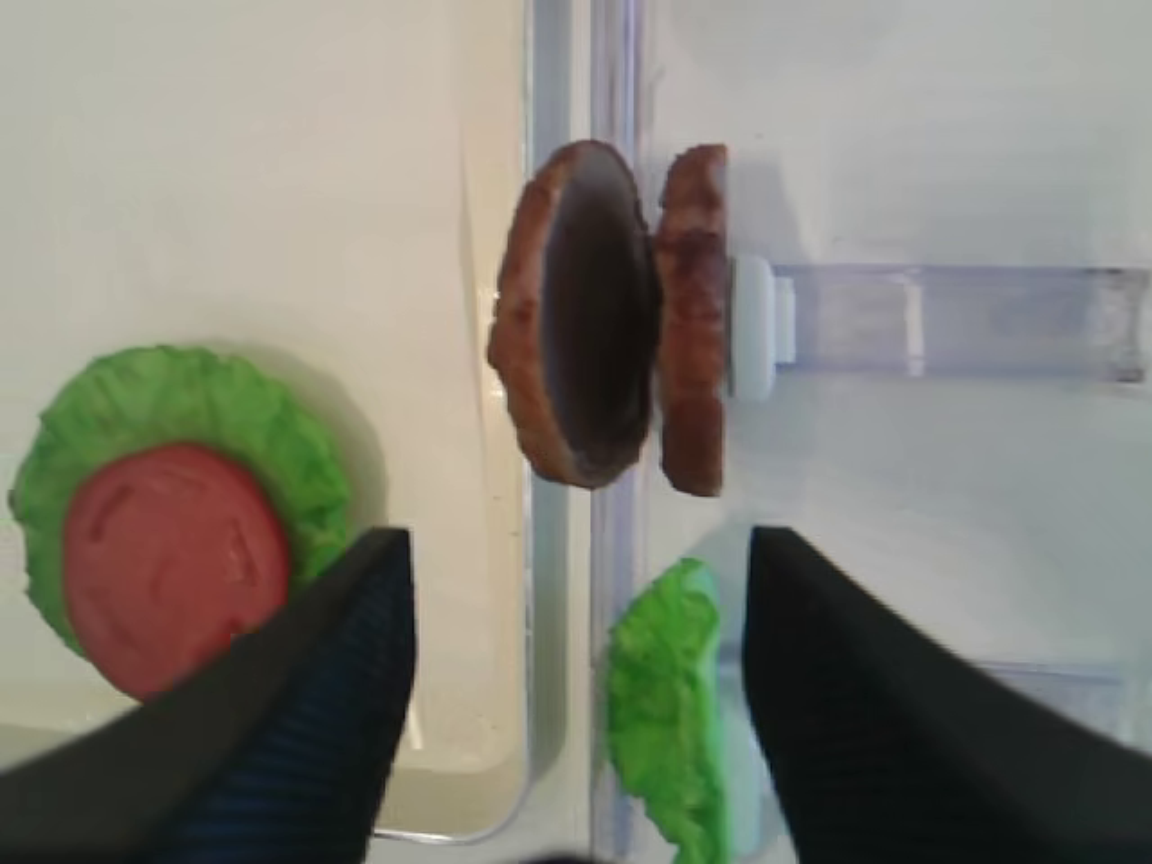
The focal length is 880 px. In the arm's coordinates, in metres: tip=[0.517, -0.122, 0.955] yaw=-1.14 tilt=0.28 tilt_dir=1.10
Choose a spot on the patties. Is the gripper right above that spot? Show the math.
Patties: at (603, 342)
Going straight down, the gripper lands at: (661, 414)
Gap right in the image ≈ -0.013 m
Gap up in the image ≈ 0.024 m
Image right, in the arm's axes = (cos(yaw), sin(yaw)) = (cos(-1.14), sin(-1.14)) = (0.418, -0.909)
Image up, in the arm's axes = (-sin(yaw), cos(yaw)) = (0.909, 0.418)
Move = gap right · image right + gap up · image up = -0.013 · (0.418, -0.909) + 0.024 · (0.909, 0.418) = (0.016, 0.022) m
Goal = tip + move = (0.517, -0.122) + (0.016, 0.022) = (0.533, -0.100) m
Length of the move = √(0.016² + 0.022²) = 0.027 m
Lined up (within 0.02 m)? 0.027 ≥ 0.02, so no
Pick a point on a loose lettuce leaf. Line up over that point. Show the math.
Loose lettuce leaf: at (666, 719)
Going straight down, the gripper lands at: (661, 414)
Gap right in the image ≈ 0.004 m
Gap up in the image ≈ -0.102 m
Image right, in the arm's axes = (cos(yaw), sin(yaw)) = (cos(-1.14), sin(-1.14)) = (0.418, -0.909)
Image up, in the arm's axes = (-sin(yaw), cos(yaw)) = (0.909, 0.418)
Move = gap right · image right + gap up · image up = 0.004 · (0.418, -0.909) + (-0.102) · (0.909, 0.418) = (-0.091, -0.046) m
Goal = tip + move = (0.517, -0.122) + (-0.091, -0.046) = (0.426, -0.168) m
Length of the move = √((-0.091)² + (-0.046)²) = 0.102 m
Lined up already (within 0.02 m)? 0.102 ≥ 0.02, so no
